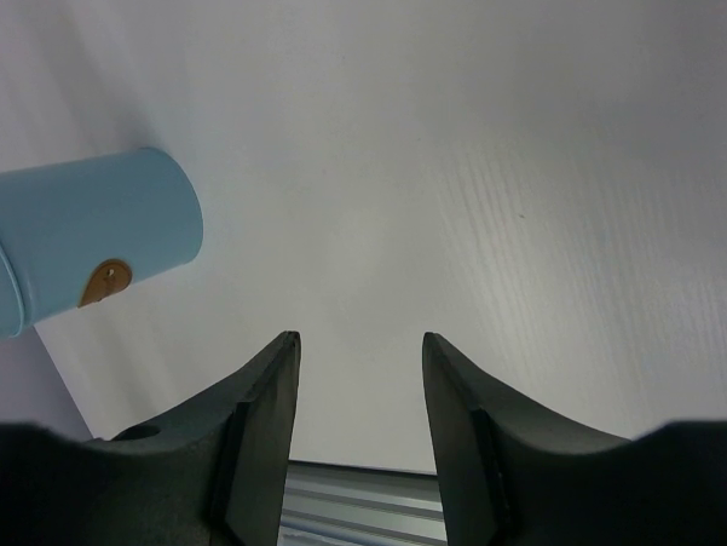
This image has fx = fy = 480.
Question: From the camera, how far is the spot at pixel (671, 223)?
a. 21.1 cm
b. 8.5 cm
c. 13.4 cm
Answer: a. 21.1 cm

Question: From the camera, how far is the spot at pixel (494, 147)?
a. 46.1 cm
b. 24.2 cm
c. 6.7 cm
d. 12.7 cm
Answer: b. 24.2 cm

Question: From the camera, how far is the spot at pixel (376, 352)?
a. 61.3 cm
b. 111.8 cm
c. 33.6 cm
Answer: c. 33.6 cm

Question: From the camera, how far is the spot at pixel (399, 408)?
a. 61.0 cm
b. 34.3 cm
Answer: b. 34.3 cm

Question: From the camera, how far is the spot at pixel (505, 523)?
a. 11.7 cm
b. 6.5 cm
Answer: b. 6.5 cm

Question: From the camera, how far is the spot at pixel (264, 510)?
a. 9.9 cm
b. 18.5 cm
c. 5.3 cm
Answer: a. 9.9 cm

